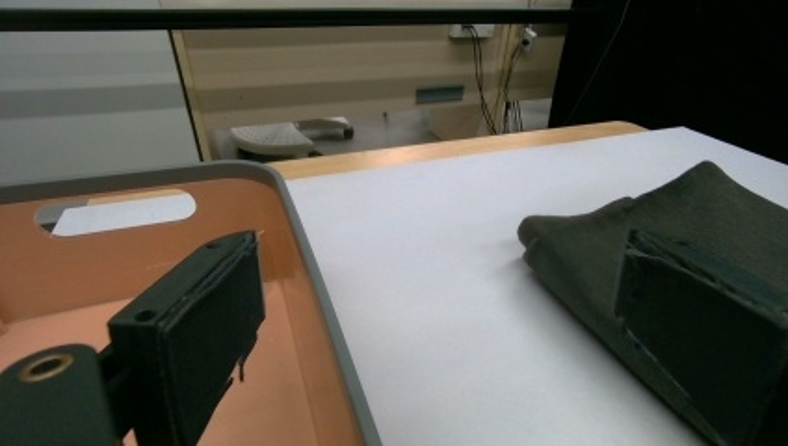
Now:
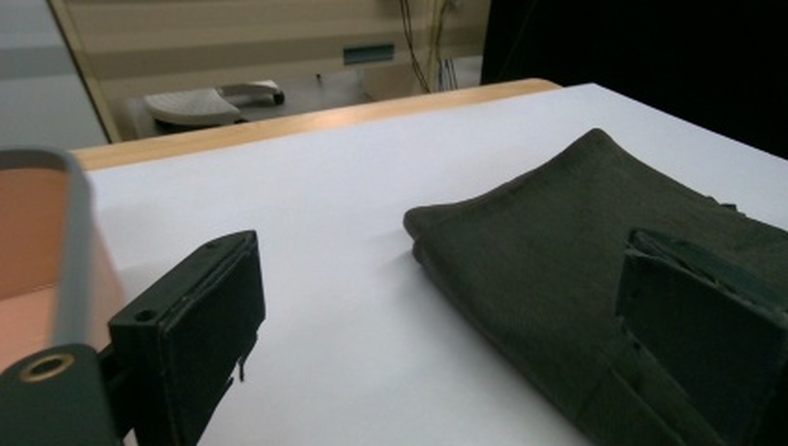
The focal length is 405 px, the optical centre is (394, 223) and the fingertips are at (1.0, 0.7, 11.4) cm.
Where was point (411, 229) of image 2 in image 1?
[528, 234]
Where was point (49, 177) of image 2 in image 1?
[252, 187]
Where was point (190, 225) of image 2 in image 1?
[326, 237]
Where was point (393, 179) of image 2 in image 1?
[496, 203]
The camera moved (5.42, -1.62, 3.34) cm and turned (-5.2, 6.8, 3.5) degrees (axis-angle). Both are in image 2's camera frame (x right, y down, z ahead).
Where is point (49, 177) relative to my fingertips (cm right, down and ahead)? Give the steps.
In image 1: (252, 187)
Lens distortion: small
Corrected for the turn = (252, 187) rotated by (5.2, -6.8, -3.5) degrees = (190, 158)
Disparity in x = 190 - 49 = 141 px
Pixels from centre = 190 - 394 = -204 px
Depth = (focal length × move right - pixels from centre × move ahead) / disparity = (405 × 5.42 - (-204) × 3.34) / 141 = (2195.1 - (-681.36)) / 141 = 2876.46 / 141 = 20.4 cm
Right of the camera ≈ -17.6 cm
Down from the camera ≈ -2.3 cm
Offset = (right, down, depth) - fingertips = (-17.6, -2.3, 20.4) - (1.0, 0.7, 11.4) = (-18.6, -3.0, 9.0) cm
Between the fingers? no
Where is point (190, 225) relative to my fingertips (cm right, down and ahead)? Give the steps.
In image 1: (326, 237)
Lens distortion: small
Corrected for the turn = (326, 237) rotated by (5.2, -6.8, -3.5) degrees = (275, 206)
Disparity in x = 275 - 190 = 85 px
Pixels from centre = 275 - 394 = -119 px
Depth = (focal length × move right - pixels from centre × move ahead) / disparity = (405 × 5.42 - (-119) × 3.34) / 85 = (2195.1 - (-397.46)) / 85 = 2592.56 / 85 = 30.5 cm
Right of the camera = (x - centre x) × depth / focal length = (190 - 394) × 30.5 / 405 = -15.4 cm
Down from the camera = (y - centre y) × depth / focal length = (225 - 223) × 30.5 / 405 = 0.2 cm
Offset = (right, down, depth) - fingertips = (-15.4, 0.2, 30.5) - (1.0, 0.7, 11.4) = (-16.4, -0.5, 19.1) cm
Between the fingers? no
